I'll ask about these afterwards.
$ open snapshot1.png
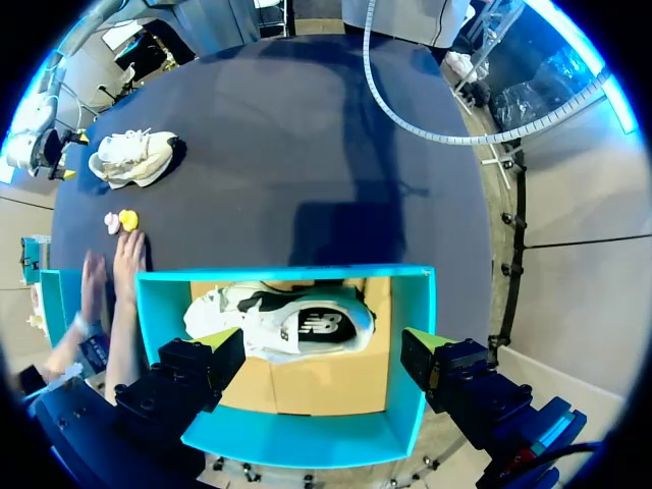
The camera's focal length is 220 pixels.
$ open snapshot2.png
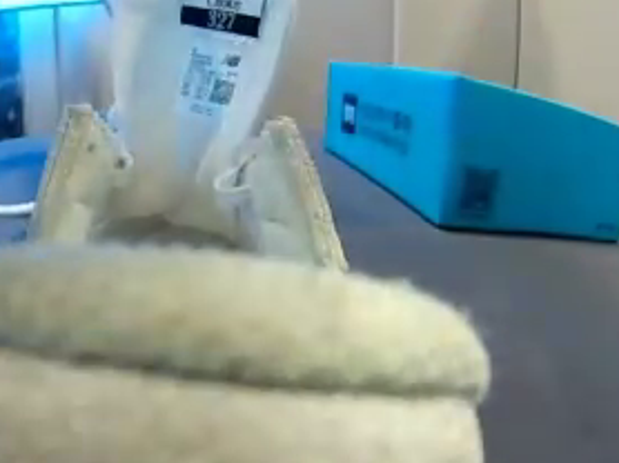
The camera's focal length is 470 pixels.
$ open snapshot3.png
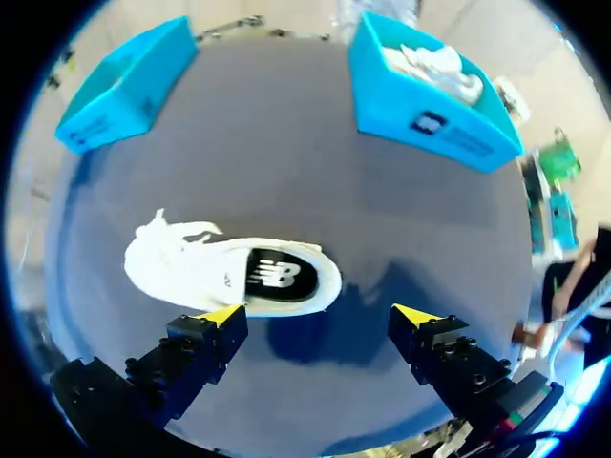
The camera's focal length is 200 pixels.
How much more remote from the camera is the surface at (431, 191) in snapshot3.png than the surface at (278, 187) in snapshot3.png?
43 mm
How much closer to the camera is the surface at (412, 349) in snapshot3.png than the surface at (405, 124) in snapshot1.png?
279 mm
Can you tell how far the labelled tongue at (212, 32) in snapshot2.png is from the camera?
163 mm
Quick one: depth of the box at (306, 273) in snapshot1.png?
208 mm
